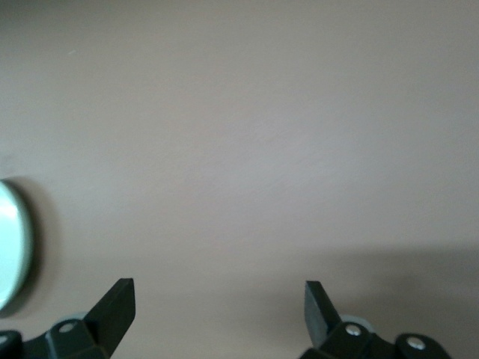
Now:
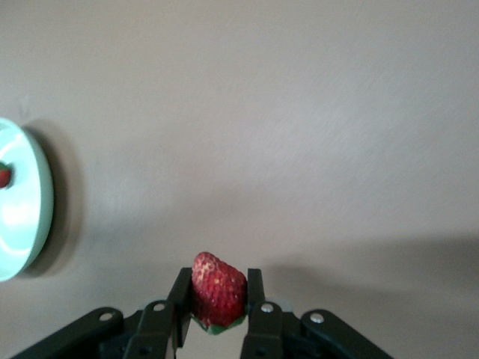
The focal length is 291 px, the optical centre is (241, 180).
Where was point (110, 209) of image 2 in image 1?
[85, 270]
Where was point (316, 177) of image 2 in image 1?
[249, 279]
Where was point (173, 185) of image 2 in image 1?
[142, 261]
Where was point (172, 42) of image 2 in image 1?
[152, 147]
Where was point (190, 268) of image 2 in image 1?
on the gripper
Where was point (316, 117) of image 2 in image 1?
[253, 235]
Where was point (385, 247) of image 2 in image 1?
[289, 337]
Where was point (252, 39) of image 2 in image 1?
[214, 164]
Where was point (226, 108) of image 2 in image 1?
[190, 211]
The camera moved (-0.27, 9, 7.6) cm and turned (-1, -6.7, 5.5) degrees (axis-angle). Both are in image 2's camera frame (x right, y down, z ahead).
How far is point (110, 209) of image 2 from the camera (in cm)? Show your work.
In image 1: (85, 270)
Lens distortion: small
With the camera's turn undone = (85, 270) rotated by (1, 6.7, -5.5) degrees = (135, 272)
Disparity in y = 272 - 209 = 63 px
Pixels from centre = 272 - 180 = 92 px
Depth = (focal length · move down - pixels from centre · move ahead) / disparity = (291 · 9 - 92 · 7.6) / 63 = (2619 - 699.2) / 63 = 1919.8 / 63 = 30.5 cm
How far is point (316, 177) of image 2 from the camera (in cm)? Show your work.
In image 1: (249, 279)
Lens distortion: small
With the camera's turn undone = (249, 279) rotated by (1, 6.7, -5.5) degrees = (292, 272)
Disparity in y = 272 - 177 = 95 px
Pixels from centre = 272 - 180 = 92 px
Depth = (focal length · move down - pixels from centre · move ahead) / disparity = (291 · 9 - 92 · 7.6) / 95 = (2619 - 699.2) / 95 = 1919.8 / 95 = 20.2 cm
